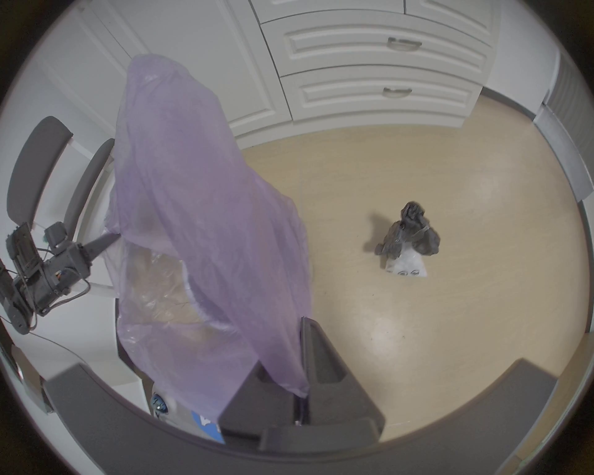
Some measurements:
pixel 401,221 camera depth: 30.3 cm
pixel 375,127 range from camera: 54.5 cm
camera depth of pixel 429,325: 31.5 cm
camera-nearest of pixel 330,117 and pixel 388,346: pixel 388,346
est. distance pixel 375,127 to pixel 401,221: 49.5 cm
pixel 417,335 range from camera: 31.8 cm
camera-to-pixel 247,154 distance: 65.8 cm
